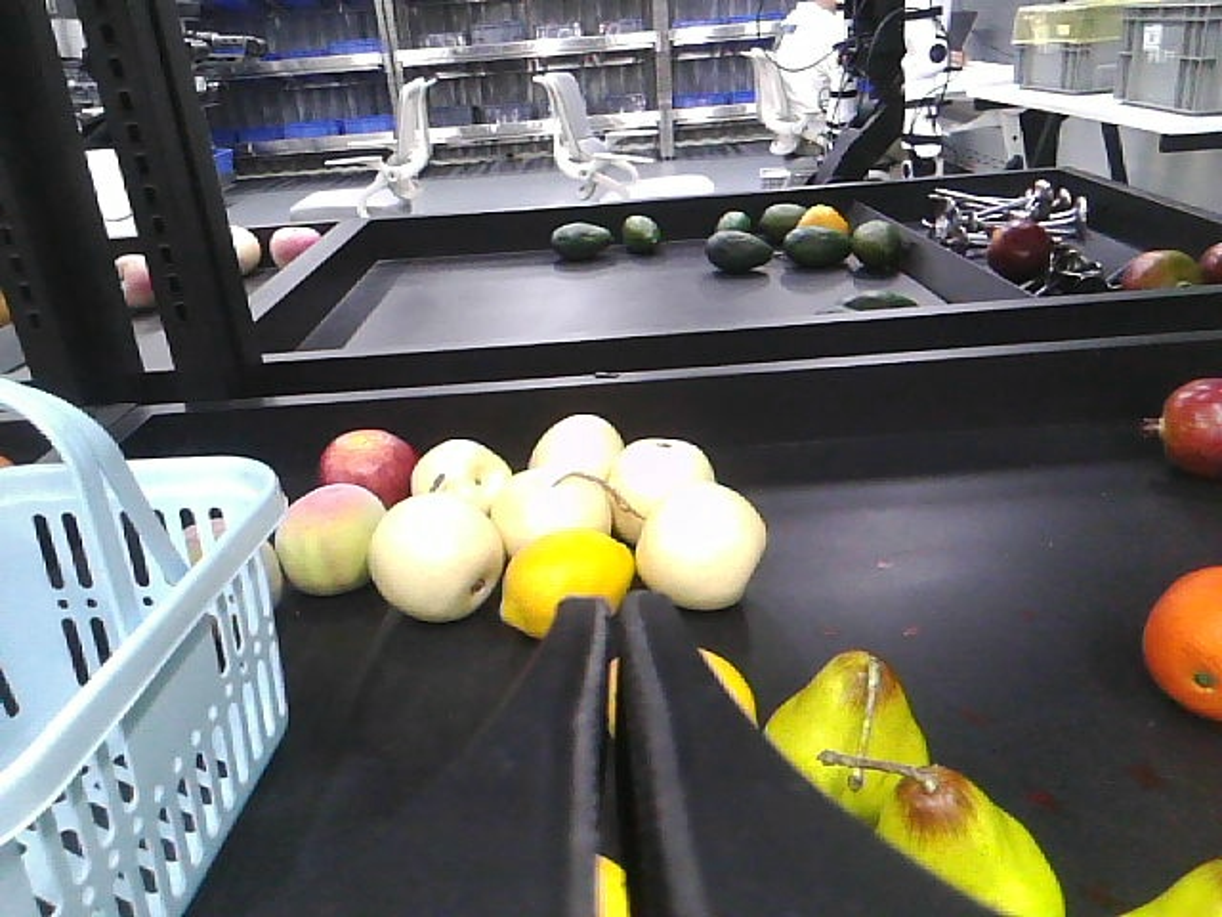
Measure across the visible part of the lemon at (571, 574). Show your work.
Actual size: about 8.6 cm
Endpoints: (503, 600), (630, 553)
Size in pixels = sqrt((630 - 503)^2 + (600 - 553)^2) = 135 px
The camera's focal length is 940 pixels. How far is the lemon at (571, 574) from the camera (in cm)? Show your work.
Depth = focal length * actual size / size in pixels = 940 * 8.6 / 135 = 59.9 cm
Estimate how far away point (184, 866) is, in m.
0.413
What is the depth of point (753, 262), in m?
1.364
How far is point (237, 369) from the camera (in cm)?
87.5
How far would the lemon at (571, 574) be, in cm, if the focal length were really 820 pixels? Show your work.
Depth = focal length * actual size / size in pixels = 820 * 8.6 / 135 = 52.2 cm
